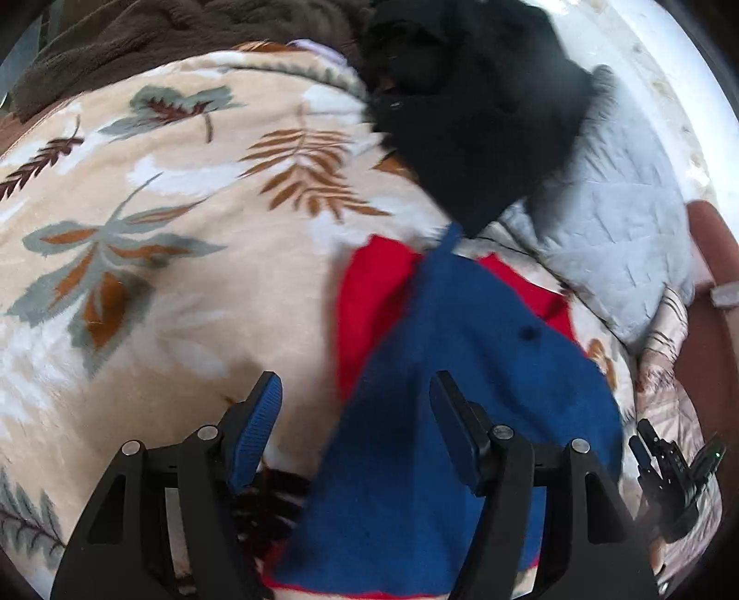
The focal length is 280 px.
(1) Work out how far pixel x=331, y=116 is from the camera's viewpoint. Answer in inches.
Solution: 11.2 inches
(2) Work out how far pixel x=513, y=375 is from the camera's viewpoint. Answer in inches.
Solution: 6.8 inches
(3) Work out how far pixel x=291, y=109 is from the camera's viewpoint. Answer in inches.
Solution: 10.0 inches
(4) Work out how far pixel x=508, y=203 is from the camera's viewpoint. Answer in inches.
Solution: 10.4 inches
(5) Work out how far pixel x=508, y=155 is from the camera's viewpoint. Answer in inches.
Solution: 9.5 inches
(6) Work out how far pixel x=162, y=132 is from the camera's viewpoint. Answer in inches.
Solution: 6.9 inches
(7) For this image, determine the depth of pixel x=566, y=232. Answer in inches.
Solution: 11.3 inches
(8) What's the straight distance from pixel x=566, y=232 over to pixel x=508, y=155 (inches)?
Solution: 5.4 inches
